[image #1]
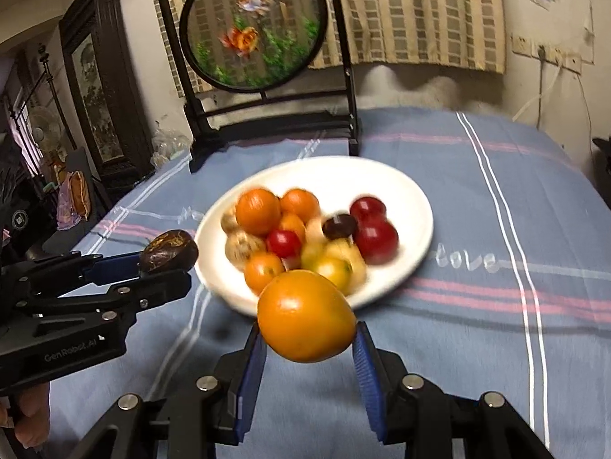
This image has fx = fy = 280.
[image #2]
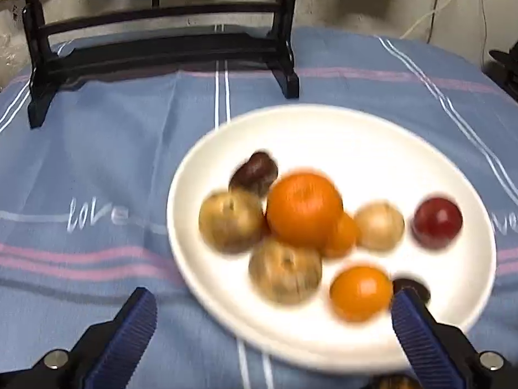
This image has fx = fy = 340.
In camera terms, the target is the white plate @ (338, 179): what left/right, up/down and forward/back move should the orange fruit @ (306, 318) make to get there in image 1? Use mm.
right 38; up 127; forward 259
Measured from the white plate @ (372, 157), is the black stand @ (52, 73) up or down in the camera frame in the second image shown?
up
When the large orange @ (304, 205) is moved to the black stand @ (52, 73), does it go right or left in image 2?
left
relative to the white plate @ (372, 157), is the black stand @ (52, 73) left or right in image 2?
left
